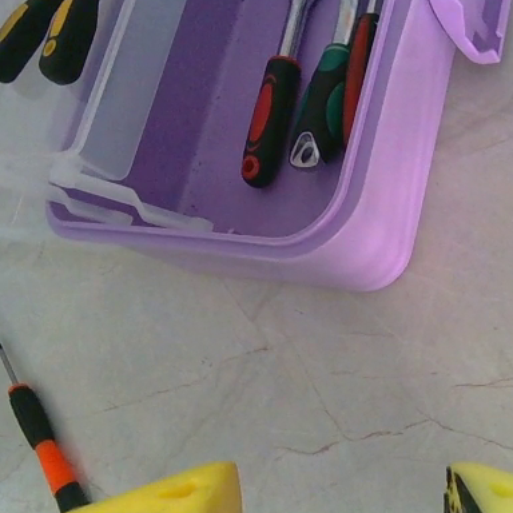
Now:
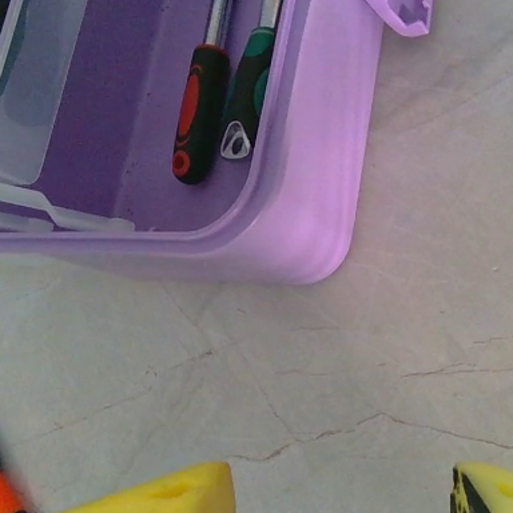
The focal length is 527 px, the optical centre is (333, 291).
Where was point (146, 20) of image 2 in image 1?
[221, 27]
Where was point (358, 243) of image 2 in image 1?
[417, 257]
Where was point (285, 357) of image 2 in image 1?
[339, 358]
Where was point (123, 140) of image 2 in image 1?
[192, 140]
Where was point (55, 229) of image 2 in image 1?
[136, 223]
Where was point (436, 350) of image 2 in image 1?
[487, 364]
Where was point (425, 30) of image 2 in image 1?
[497, 58]
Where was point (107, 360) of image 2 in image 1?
[164, 347]
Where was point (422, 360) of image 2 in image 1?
[473, 372]
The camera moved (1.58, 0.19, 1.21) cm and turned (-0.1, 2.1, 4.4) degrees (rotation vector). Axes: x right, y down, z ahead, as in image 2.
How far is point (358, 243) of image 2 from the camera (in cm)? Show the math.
Match in image 1: (417, 257)
Lens distortion: small
Without the rotation = (417, 257) rotated by (0.1, -2.1, -4.4) degrees = (394, 251)
Disparity in x = 394 - 358 = 36 px
Pixels from centre = 394 - 333 = 61 px
Depth = (focal length * move right - pixels from centre * move ahead) / disparity = (527 * 1.58 - 61 * 1.21) / 36 = (832.66 - 73.81) / 36 = 758.85 / 36 = 21.1 cm
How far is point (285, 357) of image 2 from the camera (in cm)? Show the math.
Match in image 1: (339, 358)
Lens distortion: small
Without the rotation = (339, 358) rotated by (0.1, -2.1, -4.4) degrees = (325, 357)
Disparity in x = 325 - 285 = 40 px
Pixels from centre = 325 - 333 = -8 px
Depth = (focal length * move right - pixels from centre * move ahead) / disparity = (527 * 1.58 - (-8) * 1.21) / 40 = (832.66 - (-9.68)) / 40 = 842.34 / 40 = 21.1 cm
